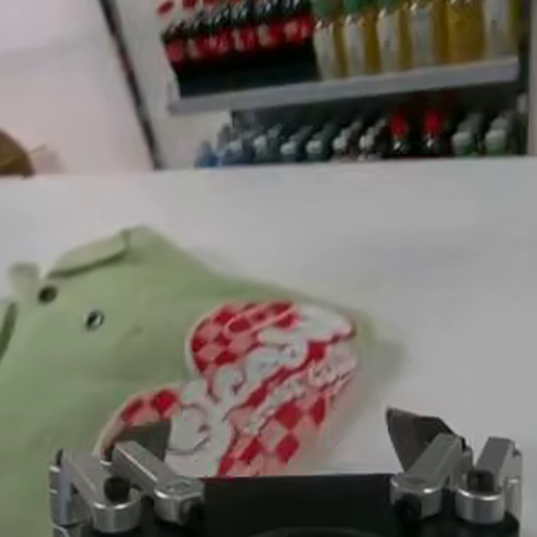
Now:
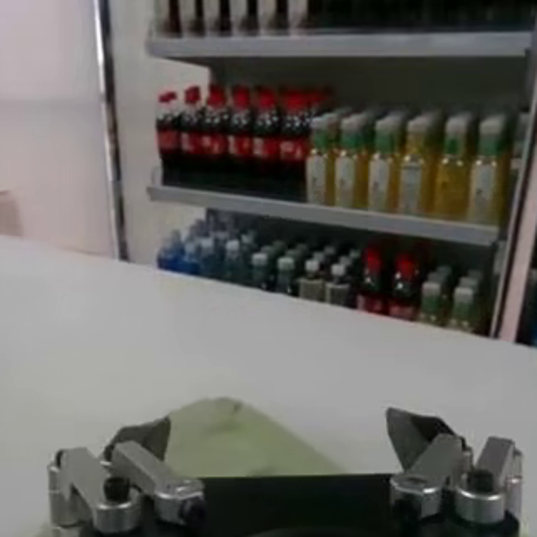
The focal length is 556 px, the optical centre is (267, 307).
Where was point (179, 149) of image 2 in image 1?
[188, 57]
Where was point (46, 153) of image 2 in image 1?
[69, 96]
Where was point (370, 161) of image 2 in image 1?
[377, 20]
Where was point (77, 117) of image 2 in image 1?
[89, 52]
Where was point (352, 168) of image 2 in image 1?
[360, 32]
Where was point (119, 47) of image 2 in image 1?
out of view
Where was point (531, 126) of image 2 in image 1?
out of view
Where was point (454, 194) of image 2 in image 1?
[468, 33]
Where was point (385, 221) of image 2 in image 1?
[404, 80]
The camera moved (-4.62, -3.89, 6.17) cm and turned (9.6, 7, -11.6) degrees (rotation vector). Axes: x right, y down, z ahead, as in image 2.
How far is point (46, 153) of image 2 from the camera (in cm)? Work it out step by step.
Same point in image 1: (69, 96)
Lens distortion: small
Corrected for the turn = (69, 96) rotated by (-9.6, -7, 11.6) degrees = (40, 148)
Shift in x = 40 − 46 = -6 px, too small to triangulate
Depth by eye ≈ 246.8 cm
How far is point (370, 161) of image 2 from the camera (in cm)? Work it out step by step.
Same point in image 1: (377, 20)
Lens distortion: small
Corrected for the turn = (377, 20) rotated by (-9.6, -7, 11.6) degrees = (345, 152)
Shift in x = 345 − 370 = -25 px
Pixels from centre = 345 − 267 = 78 px
Depth = (focal length × move right − pixels from centre × move ahead) / shift = (556 × (-4.62) − 78 × 6.17) / (-25) = (-2568.72 − 481.26) / (-25) = -3049.98 / (-25) = 122.0 cm
